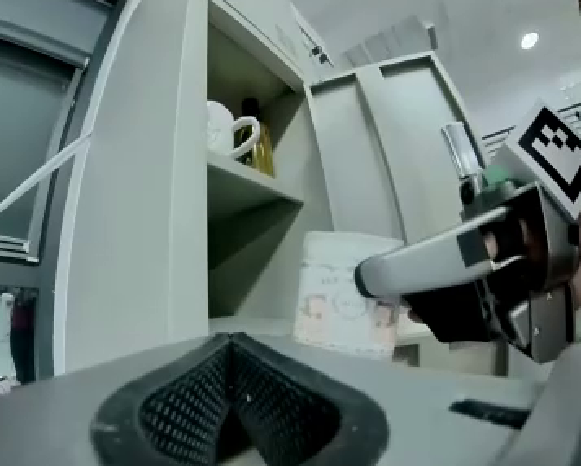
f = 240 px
How far from the camera would you say the open locker seen at column 174, row 176 is? -> 149 millimetres
how far away is the white jug seen at column 225, row 134 from the camera in this shot -> 303 millimetres
Given the spot at column 344, row 284 and the spot at column 38, row 277, return the one closer to the camera. -> The spot at column 344, row 284
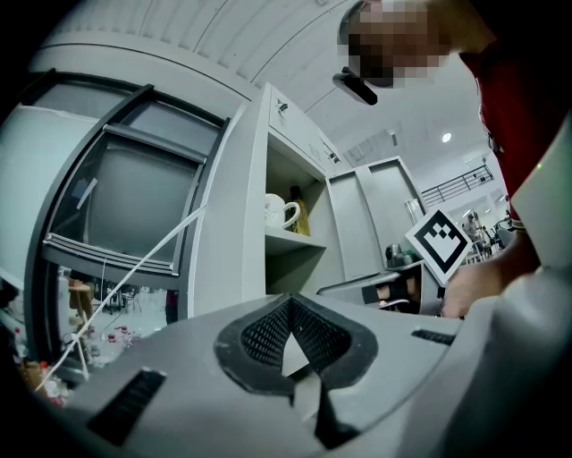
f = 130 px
How far from the camera would you say the spot at column 174, row 136 is? -> 866 millimetres
how far away is the locker seen at column 240, row 233 from the camera in this shot -> 166 millimetres
Given the spot at column 279, row 150 and the spot at column 167, row 257, return the one closer to the camera. -> The spot at column 279, row 150
